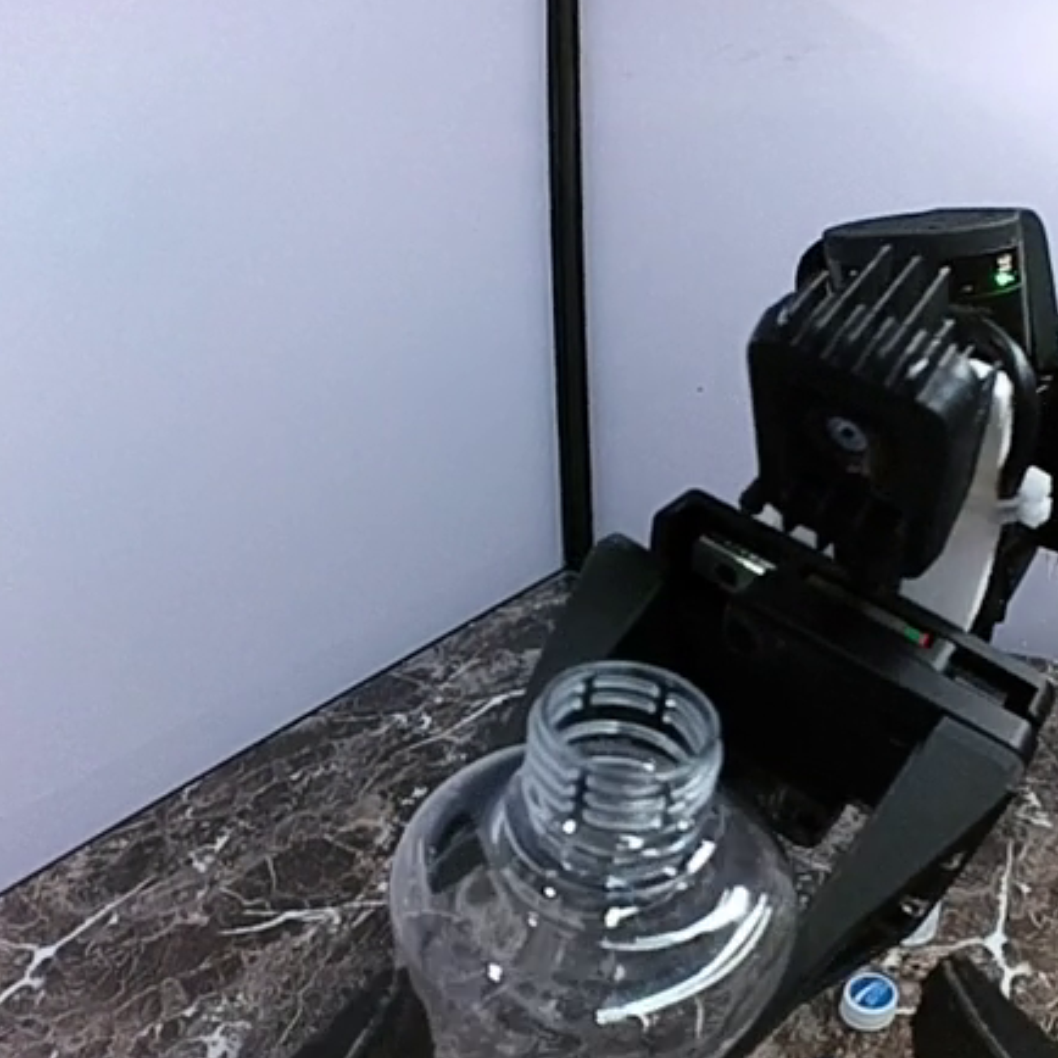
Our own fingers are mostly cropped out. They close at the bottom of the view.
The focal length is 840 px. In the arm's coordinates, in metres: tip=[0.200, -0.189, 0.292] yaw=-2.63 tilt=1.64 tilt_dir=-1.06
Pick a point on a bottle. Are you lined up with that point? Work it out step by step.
Bottle: pixel (600, 903)
Spot straight below the gripper: below the picture
Error right in the picture ≈ -0.010 m
Error up in the picture ≈ 0.017 m
Picture right, in the arm's axes = (cos(yaw), sin(yaw)) = (cos(-2.63), sin(-2.63)) = (-0.872, -0.490)
Picture up, in the arm's axes = (-sin(yaw), cos(yaw)) = (0.490, -0.872)
Move = error right * picture right + error up * picture up = -0.010 * (-0.872, -0.490) + 0.017 * (0.490, -0.872) = (0.017, -0.010) m
Target = tip + move = (0.200, -0.189) + (0.017, -0.010) = (0.217, -0.199) m
Length of the move = sqrt(0.017^2 + (-0.010)^2) = 0.01972 m
Lined up (within 0.02 m)? 0.01972 < 0.02, so yes
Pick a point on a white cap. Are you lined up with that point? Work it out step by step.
White cap: pixel (871, 1000)
Spot straight below the gripper: below the picture
Error right in the picture ≈ 0.103 m
Error up in the picture ≈ 0.224 m
Picture right, in the arm's axes = (cos(yaw), sin(yaw)) = (cos(-2.63), sin(-2.63)) = (-0.872, -0.490)
Picture up, in the arm's axes = (-sin(yaw), cos(yaw)) = (0.490, -0.872)
Move = error right * picture right + error up * picture up = 0.103 * (-0.872, -0.490) + 0.224 * (0.490, -0.872) = (0.020, -0.246) m
Target = tip + move = (0.200, -0.189) + (0.020, -0.246) = (0.220, -0.435) m
Length of the move = sqrt(0.020^2 + (-0.246)^2) = 0.247 m
Lined up (within 0.02 m)? 0.247 >= 0.02, so no
